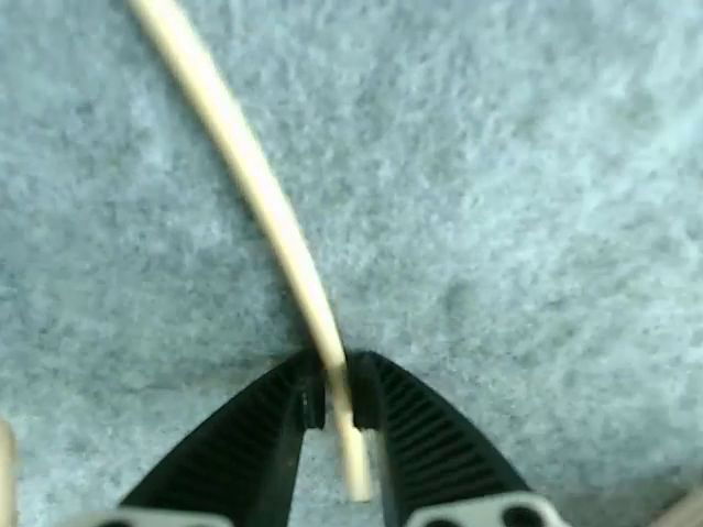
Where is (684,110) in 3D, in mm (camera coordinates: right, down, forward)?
(72, -33, 105)

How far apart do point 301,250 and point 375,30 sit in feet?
0.164

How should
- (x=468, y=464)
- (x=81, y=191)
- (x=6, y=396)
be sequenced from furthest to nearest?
(x=6, y=396) → (x=81, y=191) → (x=468, y=464)

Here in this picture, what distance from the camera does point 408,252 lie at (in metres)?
0.121

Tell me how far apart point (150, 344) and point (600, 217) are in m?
0.119

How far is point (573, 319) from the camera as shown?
13.2cm

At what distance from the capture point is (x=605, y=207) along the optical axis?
116 millimetres

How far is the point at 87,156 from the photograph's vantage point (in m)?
0.109

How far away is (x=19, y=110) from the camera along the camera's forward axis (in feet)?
0.341

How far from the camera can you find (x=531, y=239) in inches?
4.71

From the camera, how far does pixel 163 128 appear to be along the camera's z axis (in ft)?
0.349

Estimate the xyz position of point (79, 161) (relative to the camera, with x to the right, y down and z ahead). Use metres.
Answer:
(-0.059, -0.022, 0.109)

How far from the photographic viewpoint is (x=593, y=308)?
0.131 metres

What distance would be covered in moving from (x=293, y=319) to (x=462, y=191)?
0.055 meters

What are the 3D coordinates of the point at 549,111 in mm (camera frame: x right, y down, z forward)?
(42, -32, 104)

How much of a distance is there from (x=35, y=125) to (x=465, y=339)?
0.371ft

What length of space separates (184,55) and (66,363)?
9.1cm

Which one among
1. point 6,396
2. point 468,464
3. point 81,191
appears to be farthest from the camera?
point 6,396

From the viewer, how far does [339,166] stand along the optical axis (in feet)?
0.362

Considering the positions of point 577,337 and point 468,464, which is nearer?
point 468,464

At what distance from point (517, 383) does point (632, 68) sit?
0.087 metres

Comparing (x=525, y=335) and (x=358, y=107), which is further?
(x=525, y=335)

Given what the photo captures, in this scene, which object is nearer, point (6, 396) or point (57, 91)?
point (57, 91)
